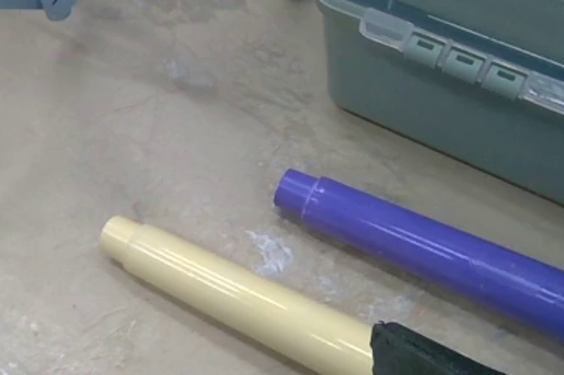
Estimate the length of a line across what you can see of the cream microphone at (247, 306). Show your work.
Actual size ≈ 3.1 cm
Edge pixels: (235, 329), (263, 279)
Size in the image = sqrt((263 - 235)^2 + (329 - 279)^2) = 57 px
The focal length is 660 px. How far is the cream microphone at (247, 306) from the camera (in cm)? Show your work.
Depth = focal length * actual size / size in the image = 660 * 3.1 / 57 = 35.9 cm
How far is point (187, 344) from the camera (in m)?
0.370
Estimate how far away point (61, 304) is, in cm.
39.1
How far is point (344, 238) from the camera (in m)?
0.374
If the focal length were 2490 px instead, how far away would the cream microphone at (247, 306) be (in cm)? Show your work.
Depth = focal length * actual size / size in the image = 2490 * 3.1 / 57 = 135.4 cm
